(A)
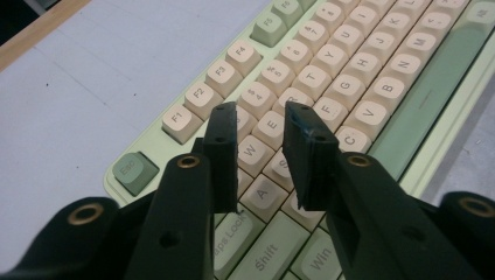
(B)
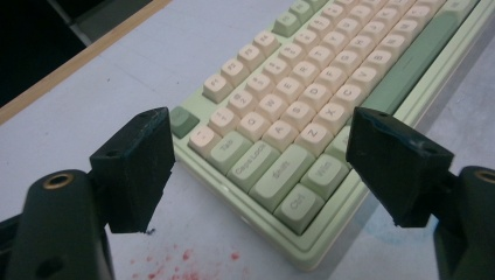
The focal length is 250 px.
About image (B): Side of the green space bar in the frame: right.
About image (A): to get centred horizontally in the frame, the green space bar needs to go left.
